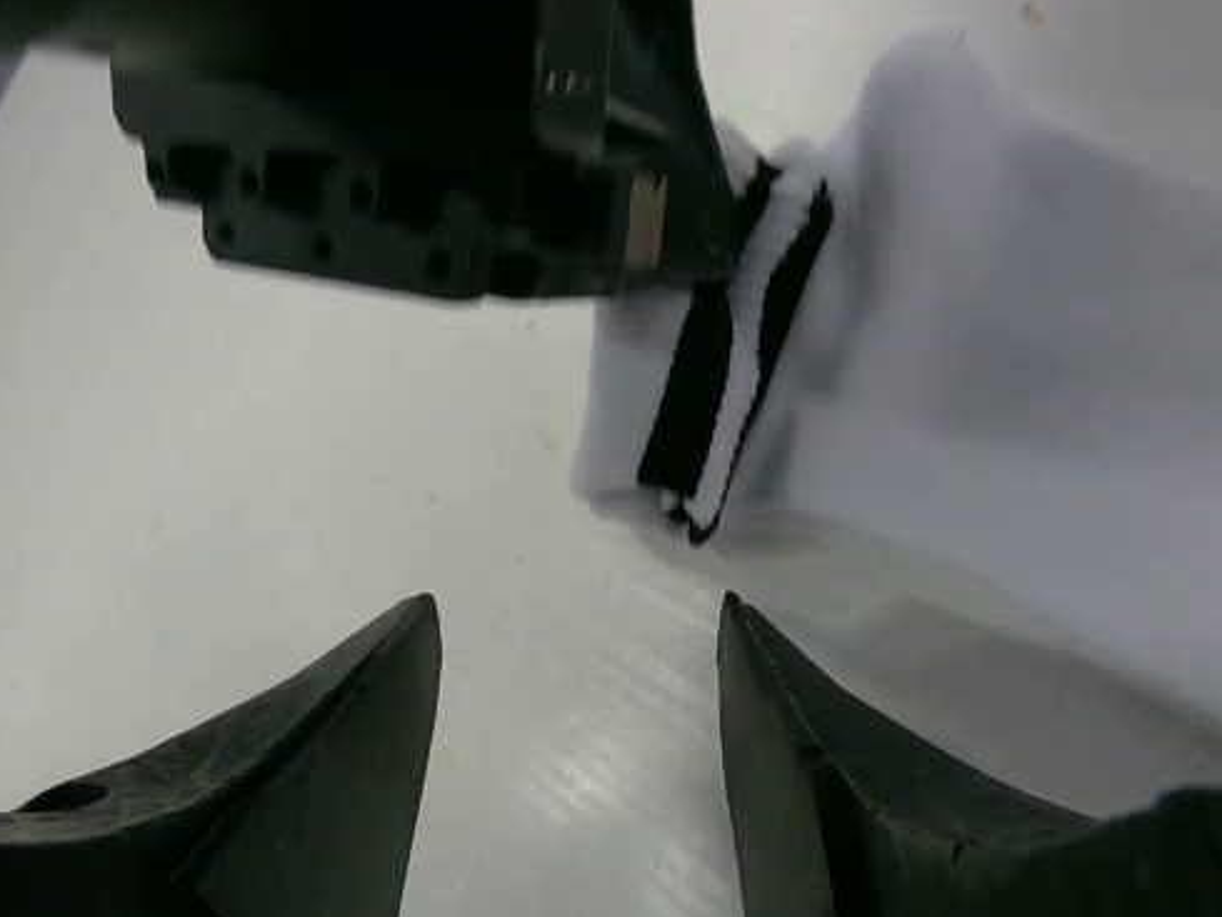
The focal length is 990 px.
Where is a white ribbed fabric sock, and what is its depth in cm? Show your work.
Location: (1043, 386)
Edges: (971, 614), (1110, 155)
Span in pixels = sqrt((1110 - 971)^2 + (614 - 155)^2) = 480 px
Real span: about 8.7 cm
Distance from the camera = focal length * real span / span in pixels = 990 * 8.7 / 480 = 17.9 cm
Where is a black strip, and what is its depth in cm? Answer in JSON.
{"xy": [698, 378], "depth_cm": 18.3}
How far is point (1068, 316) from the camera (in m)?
0.171
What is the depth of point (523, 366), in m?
0.238
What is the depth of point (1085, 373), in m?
0.166
